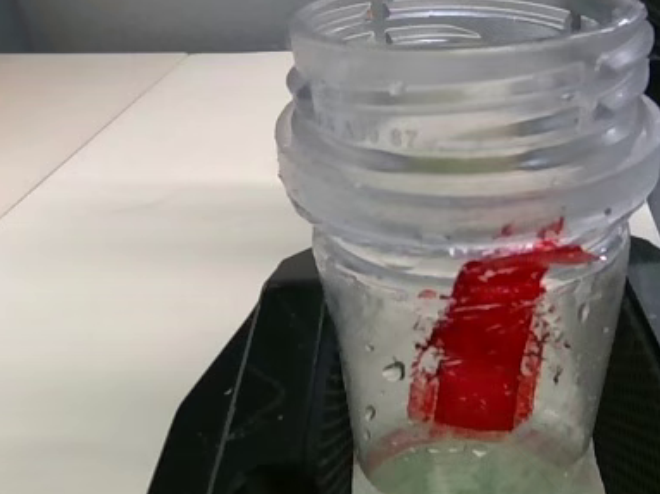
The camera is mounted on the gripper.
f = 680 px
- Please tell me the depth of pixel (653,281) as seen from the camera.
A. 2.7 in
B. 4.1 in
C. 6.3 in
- A
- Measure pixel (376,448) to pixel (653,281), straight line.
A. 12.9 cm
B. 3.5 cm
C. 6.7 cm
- B
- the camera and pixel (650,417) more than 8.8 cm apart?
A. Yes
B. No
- B
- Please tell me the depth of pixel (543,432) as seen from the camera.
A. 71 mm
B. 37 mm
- A
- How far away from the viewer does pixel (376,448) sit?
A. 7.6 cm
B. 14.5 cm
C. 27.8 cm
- A
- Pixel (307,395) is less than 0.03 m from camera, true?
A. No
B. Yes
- A
